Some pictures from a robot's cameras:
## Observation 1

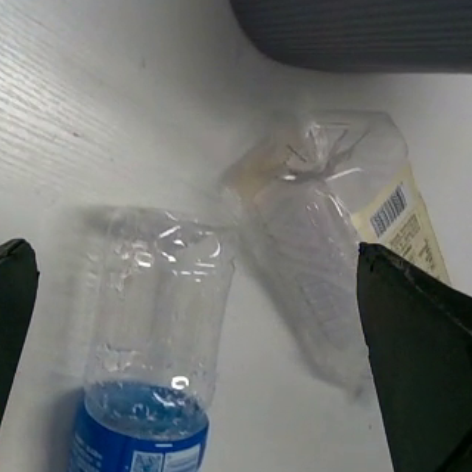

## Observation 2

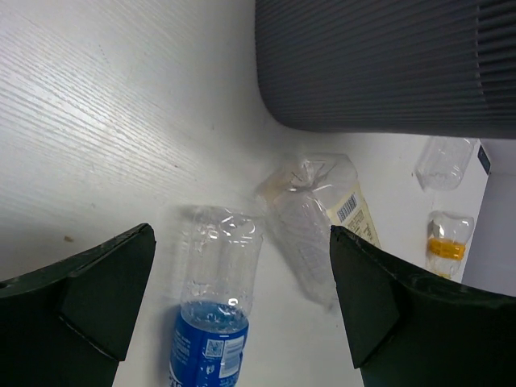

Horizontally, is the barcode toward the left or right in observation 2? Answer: right
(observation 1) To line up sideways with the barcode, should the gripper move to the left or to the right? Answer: right
